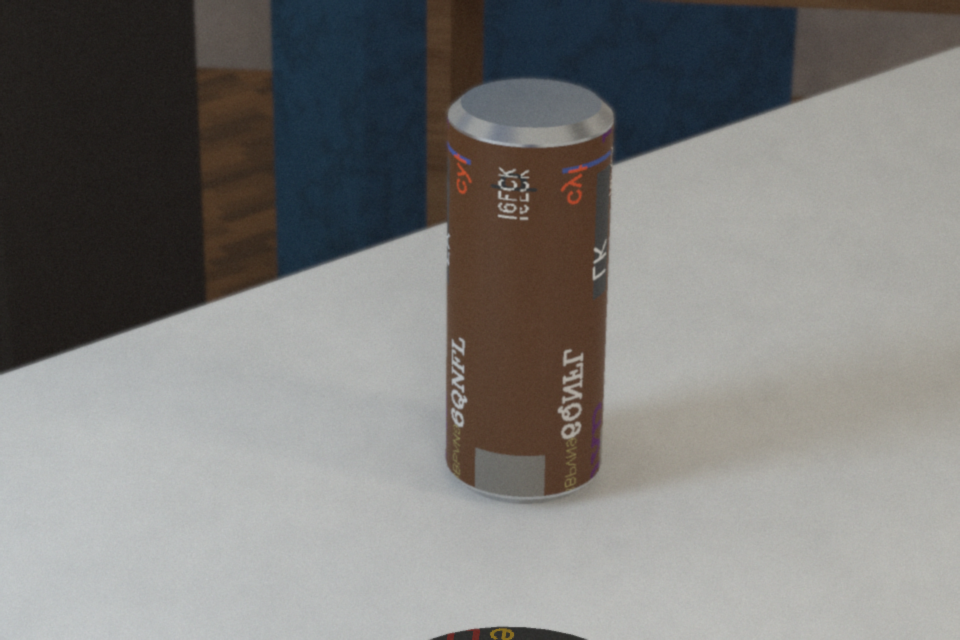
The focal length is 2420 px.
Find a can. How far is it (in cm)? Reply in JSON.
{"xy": [527, 287], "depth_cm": 76.9}
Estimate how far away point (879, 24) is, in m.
3.182
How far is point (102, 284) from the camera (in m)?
2.284
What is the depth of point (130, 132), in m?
2.247
